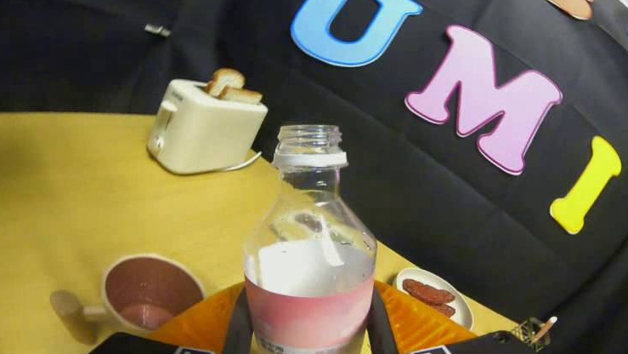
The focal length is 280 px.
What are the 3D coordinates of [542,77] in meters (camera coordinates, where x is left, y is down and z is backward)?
(-0.565, -0.277, -0.470)

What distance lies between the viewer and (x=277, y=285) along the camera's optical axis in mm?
99

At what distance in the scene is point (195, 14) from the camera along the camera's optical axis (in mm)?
810

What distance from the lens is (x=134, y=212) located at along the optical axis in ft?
1.074

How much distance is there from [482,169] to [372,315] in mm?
592

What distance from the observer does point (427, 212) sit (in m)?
0.628

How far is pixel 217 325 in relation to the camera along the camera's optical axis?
95mm

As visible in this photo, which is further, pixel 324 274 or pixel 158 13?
pixel 158 13

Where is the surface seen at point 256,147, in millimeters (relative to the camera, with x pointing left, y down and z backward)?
(166, -96, -784)

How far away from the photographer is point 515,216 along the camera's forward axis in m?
0.547

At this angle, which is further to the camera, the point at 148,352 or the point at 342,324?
the point at 342,324

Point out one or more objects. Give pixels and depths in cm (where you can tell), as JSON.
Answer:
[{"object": "yellow table", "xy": [19, 195]}, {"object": "uncapped bottle", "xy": [309, 280], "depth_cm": 9.7}]

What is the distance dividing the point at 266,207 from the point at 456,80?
534 mm

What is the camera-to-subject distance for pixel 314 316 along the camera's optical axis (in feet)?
0.317

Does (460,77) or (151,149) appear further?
(460,77)

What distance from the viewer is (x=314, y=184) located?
0.106 metres

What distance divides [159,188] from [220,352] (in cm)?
40.2

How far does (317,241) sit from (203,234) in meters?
0.316
